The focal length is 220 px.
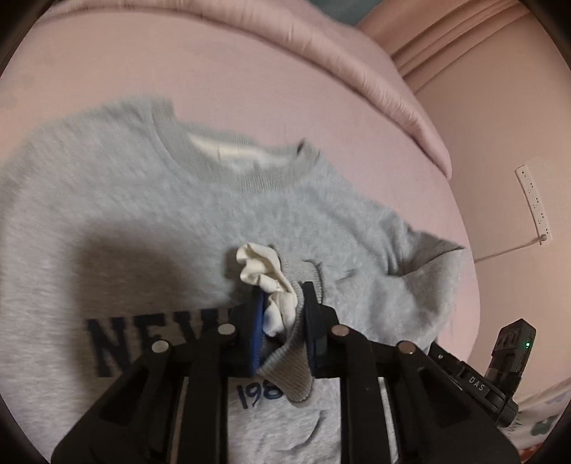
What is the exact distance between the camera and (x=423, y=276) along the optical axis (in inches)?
7.13

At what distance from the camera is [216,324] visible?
11.4 cm

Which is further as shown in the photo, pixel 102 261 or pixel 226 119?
pixel 226 119

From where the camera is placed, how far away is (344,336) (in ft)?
0.245

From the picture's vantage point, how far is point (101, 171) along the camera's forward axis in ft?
0.320

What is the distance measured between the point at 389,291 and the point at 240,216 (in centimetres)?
14.2

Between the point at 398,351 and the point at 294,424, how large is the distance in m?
0.104

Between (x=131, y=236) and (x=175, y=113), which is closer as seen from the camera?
(x=131, y=236)

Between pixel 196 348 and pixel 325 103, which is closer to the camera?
pixel 196 348

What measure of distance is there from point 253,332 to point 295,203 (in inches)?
4.52

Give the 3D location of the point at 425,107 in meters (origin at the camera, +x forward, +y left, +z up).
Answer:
(1.026, -0.899, 0.819)

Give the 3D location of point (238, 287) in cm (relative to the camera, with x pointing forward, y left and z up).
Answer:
(12.8, 2.8, -3.2)

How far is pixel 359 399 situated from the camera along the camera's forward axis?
0.046 m

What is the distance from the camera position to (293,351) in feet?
0.329

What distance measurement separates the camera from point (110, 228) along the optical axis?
0.096 metres

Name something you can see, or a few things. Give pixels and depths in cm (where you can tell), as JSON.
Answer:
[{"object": "ribbed sleeve cuff", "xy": [291, 371], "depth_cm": 9.8}, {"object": "rolled pink quilt", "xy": [321, 71], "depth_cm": 35.2}, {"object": "white power strip", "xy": [533, 203]}, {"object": "pink bed sheet", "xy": [249, 100], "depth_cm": 20.3}, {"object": "grey sweatshirt", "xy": [150, 199], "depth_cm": 11.3}]

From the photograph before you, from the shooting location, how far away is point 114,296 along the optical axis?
0.087m

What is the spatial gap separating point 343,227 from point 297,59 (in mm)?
354
